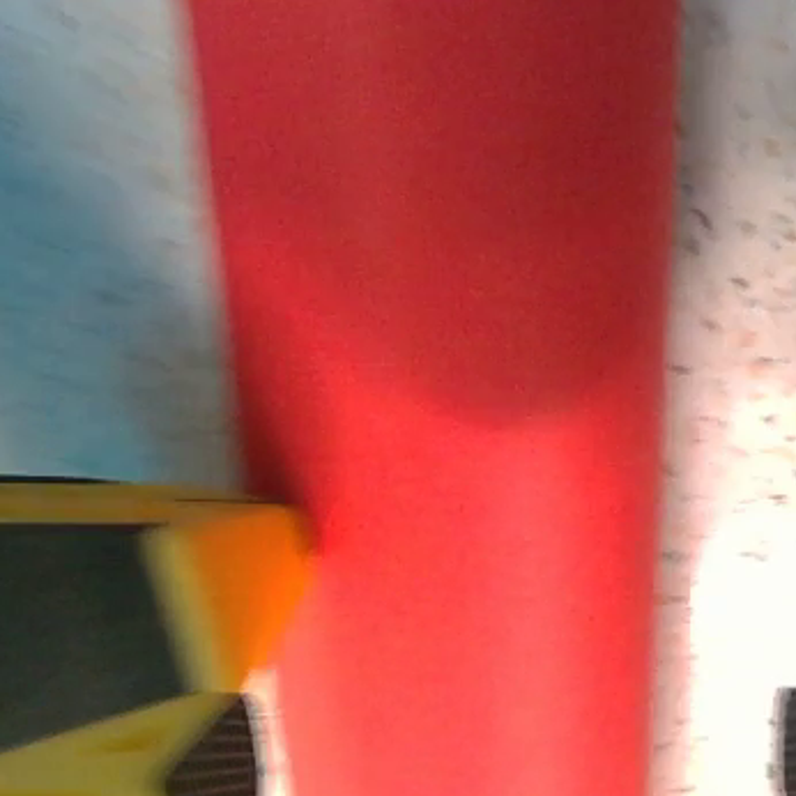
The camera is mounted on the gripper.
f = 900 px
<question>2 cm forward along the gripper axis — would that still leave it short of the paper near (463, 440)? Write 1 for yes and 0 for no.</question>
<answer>1</answer>
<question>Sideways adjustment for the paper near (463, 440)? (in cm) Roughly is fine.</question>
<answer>That's 1 cm to the left.</answer>
